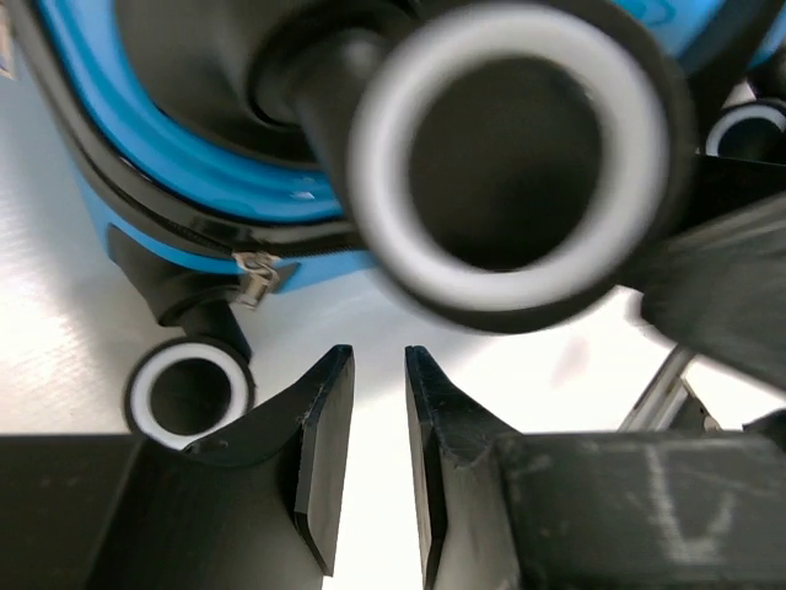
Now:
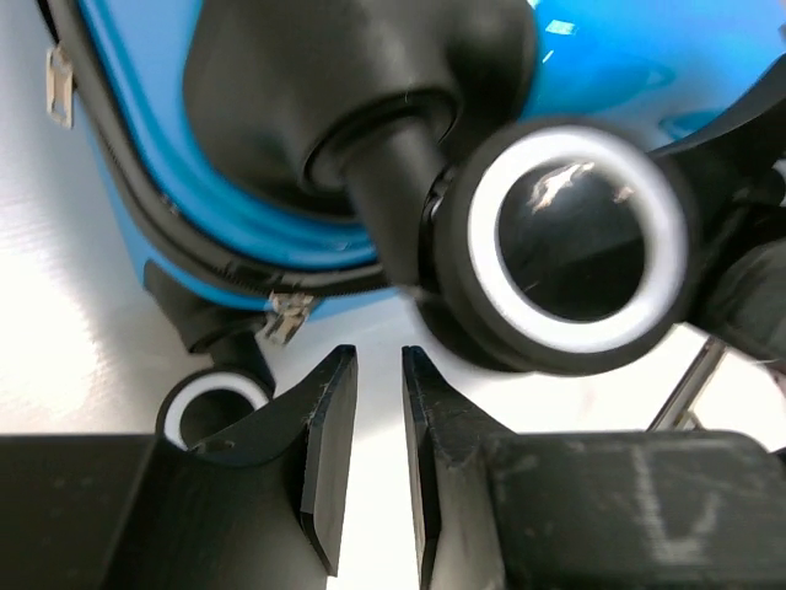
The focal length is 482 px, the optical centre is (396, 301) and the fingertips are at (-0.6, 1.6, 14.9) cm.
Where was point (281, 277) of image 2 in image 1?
[249, 233]
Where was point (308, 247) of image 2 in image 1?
[272, 198]
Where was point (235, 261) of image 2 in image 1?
[199, 218]
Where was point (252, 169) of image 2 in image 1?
[199, 105]
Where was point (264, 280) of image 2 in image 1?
[231, 238]
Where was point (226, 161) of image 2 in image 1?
[172, 99]
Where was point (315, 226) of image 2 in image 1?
[275, 173]
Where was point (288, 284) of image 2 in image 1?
[255, 242]
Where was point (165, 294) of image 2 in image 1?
[131, 262]
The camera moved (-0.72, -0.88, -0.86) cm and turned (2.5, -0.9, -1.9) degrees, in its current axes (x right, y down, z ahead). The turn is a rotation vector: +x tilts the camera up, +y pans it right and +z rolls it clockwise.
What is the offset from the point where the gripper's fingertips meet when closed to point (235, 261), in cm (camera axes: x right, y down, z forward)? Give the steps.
Match in image 1: (199, 218)
Lens distortion: small
With the camera's turn undone = (199, 218) rotated by (-2.5, 0.9, 1.9) degrees = (212, 234)
Disparity in y = 234 − 261 = -27 px
Pixels from centre = 234 − 301 = -67 px
Depth = (focal length × move down − pixels from centre × move ahead) ÷ disparity = (482 × (-0.88) − (-67) × (-0.86)) ÷ (-27) = (-424.16 − 57.62) ÷ (-27) = -481.78 ÷ (-27) = 17.8 cm
Right of the camera = (x − centre x) × depth ÷ focal length = (235 − 396) × 17.8 ÷ 482 = -5.9 cm
Down from the camera = (y − centre y) × depth ÷ focal length = (261 − 301) × 17.8 ÷ 482 = -1.5 cm
Offset = (right, down, depth) − fingertips = (-5.9, -1.5, 17.8) − (-0.6, 1.6, 14.9) = (-5.3, -3.1, 2.9) cm
Is that point where the fingertips would close? no
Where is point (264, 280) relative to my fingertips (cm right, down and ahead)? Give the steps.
Match in image 1: (231, 238)
Lens distortion: small
With the camera's turn undone = (231, 238) rotated by (-2.5, 0.9, 1.9) degrees = (242, 254)
Disparity in y = 254 − 280 = -26 px
Pixels from centre = 254 − 301 = -47 px
Depth = (focal length × move down − pixels from centre × move ahead) ÷ disparity = (482 × (-0.88) − (-47) × (-0.86)) ÷ (-26) = (-424.16 − 40.42) ÷ (-26) = -464.58 ÷ (-26) = 17.9 cm
Right of the camera = (x − centre x) × depth ÷ focal length = (264 − 396) × 17.9 ÷ 482 = -4.9 cm
Down from the camera = (y − centre y) × depth ÷ focal length = (280 − 301) × 17.9 ÷ 482 = -0.8 cm
Offset = (right, down, depth) − fingertips = (-4.9, -0.8, 17.9) − (-0.6, 1.6, 14.9) = (-4.3, -2.4, 3.0) cm
Is that point where the fingertips would close? no
